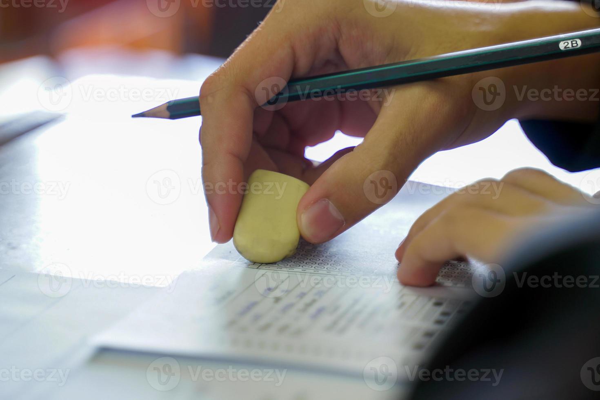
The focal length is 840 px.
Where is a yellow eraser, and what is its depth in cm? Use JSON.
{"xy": [268, 218], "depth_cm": 31.0}
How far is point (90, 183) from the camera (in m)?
0.378
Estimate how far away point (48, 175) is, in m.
0.383
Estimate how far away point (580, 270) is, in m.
0.213
